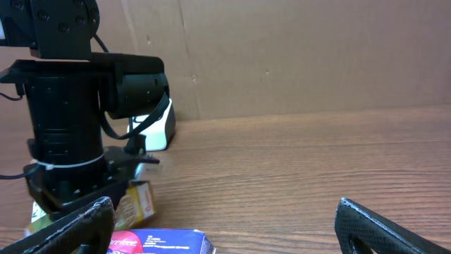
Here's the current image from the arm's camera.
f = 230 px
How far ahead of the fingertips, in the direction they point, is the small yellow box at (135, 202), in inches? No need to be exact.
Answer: approx. 6 in
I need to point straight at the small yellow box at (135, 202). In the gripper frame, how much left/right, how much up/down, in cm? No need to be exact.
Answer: left by 12 cm, down by 14 cm
